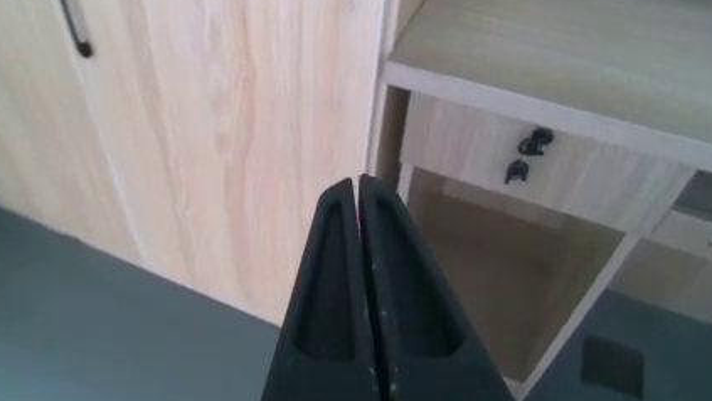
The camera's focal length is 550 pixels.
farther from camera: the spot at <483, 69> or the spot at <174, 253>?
the spot at <174, 253>
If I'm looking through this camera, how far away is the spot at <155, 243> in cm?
about 99.9 centimeters
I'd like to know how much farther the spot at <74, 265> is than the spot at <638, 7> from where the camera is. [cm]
about 43.6 centimeters
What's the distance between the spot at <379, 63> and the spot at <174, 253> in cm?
about 59.7 centimeters
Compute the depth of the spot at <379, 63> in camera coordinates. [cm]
about 60.4 centimeters
